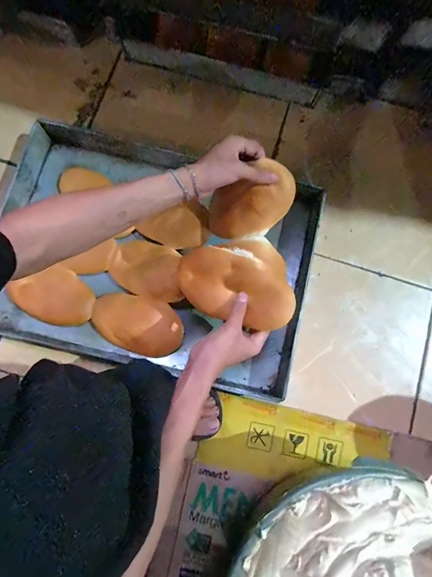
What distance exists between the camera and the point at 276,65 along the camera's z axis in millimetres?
622

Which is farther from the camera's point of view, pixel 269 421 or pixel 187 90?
pixel 187 90

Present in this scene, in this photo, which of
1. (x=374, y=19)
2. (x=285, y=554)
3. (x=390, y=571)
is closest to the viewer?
(x=390, y=571)

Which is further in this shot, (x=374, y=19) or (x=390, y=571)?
(x=374, y=19)

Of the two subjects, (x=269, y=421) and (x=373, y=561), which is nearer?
(x=373, y=561)

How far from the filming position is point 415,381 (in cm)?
60.2

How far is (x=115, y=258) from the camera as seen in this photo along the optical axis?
604 millimetres

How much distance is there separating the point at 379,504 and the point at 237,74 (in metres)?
0.773

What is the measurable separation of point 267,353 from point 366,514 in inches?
10.97

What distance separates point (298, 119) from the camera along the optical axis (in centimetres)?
67.2

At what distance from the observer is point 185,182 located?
42.8 cm

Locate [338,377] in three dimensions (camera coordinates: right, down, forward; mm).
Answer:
(250, 181, 621)

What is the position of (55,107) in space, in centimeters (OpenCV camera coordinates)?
(-44.3, -49.9, 83.7)

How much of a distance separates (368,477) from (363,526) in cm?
5.5

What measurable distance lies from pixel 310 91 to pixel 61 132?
534 millimetres

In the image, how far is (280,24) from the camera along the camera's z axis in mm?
565

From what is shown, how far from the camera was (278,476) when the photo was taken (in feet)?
1.835

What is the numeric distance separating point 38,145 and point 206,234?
15.66 inches

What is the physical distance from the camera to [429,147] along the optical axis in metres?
0.682

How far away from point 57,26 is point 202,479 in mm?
1010

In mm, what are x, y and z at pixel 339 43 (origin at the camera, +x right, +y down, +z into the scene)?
(242, -478, 592)

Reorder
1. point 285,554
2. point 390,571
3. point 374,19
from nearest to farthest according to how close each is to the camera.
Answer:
point 390,571 < point 285,554 < point 374,19

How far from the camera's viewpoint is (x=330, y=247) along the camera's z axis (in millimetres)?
666
